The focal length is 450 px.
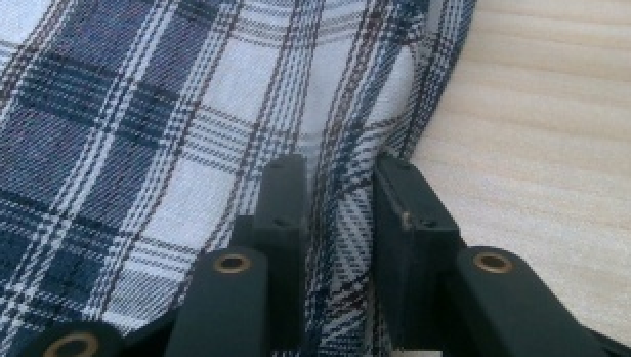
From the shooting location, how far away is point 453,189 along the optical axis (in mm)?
119

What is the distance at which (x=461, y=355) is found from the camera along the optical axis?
0.207 feet

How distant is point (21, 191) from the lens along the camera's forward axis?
0.089 m

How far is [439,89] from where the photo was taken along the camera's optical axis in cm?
12.4

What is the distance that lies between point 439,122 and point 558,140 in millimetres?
32

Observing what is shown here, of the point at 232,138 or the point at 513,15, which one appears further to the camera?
the point at 513,15

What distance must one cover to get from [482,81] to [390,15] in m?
0.049

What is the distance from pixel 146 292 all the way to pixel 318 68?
0.192ft

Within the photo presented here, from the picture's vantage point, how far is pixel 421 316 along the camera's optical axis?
0.071 meters

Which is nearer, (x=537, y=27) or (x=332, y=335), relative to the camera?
(x=332, y=335)

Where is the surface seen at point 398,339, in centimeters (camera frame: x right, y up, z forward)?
(1.3, -2.6, 7.3)

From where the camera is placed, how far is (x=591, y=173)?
0.389ft

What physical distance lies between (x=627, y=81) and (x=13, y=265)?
0.160 metres

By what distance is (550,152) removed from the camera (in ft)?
0.399

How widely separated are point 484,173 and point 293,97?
0.057 m

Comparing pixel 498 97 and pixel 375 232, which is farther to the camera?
pixel 498 97

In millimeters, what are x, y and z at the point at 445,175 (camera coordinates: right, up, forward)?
(34, 1, 120)

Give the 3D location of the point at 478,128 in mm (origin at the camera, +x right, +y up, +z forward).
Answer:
(45, 14, 126)

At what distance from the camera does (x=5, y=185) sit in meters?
0.089

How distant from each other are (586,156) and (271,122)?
3.34 inches

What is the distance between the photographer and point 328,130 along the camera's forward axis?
91 mm

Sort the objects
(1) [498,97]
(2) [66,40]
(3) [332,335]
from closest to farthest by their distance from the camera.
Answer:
(3) [332,335] < (2) [66,40] < (1) [498,97]

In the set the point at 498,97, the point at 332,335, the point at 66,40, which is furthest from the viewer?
the point at 498,97
